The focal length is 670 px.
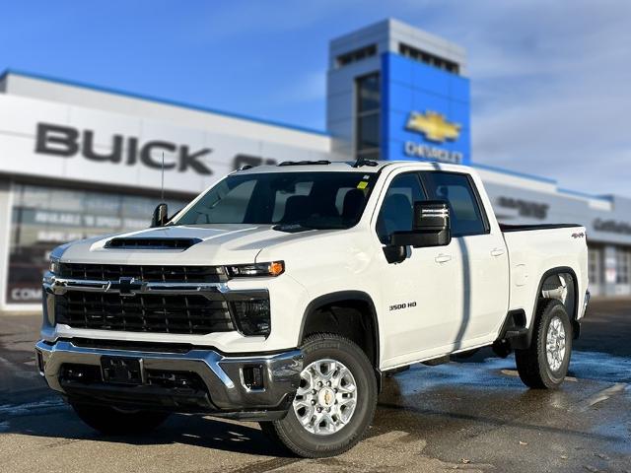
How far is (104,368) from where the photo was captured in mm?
4145

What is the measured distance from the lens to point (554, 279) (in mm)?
7047

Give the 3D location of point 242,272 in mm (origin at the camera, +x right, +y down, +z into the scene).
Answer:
(-440, 216, 3990)

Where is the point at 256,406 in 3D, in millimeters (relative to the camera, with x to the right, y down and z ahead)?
(-348, 1008, 3949)

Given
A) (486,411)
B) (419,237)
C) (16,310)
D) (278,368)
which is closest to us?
(278,368)

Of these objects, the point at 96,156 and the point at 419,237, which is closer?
the point at 419,237

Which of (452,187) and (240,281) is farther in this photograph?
(452,187)

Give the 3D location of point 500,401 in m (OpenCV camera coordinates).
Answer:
(1.73, 1.54, 6.23)

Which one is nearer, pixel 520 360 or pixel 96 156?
pixel 520 360

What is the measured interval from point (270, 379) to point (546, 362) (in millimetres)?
3763

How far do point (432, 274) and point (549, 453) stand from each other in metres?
1.51

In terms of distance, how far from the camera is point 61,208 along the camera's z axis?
2072 centimetres

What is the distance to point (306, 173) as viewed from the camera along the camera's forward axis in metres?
5.65

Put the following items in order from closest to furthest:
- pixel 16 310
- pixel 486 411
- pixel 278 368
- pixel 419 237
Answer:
1. pixel 278 368
2. pixel 419 237
3. pixel 486 411
4. pixel 16 310

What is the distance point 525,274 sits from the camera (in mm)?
6352

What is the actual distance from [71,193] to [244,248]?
18.4 meters

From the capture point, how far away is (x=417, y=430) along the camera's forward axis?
521 centimetres

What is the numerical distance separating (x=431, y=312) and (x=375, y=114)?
28.5 meters

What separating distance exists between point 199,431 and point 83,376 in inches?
50.3

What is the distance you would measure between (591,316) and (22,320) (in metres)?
13.6

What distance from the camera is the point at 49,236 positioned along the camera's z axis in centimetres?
2056

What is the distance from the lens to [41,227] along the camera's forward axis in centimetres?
2045

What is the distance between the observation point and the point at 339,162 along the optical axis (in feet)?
18.9
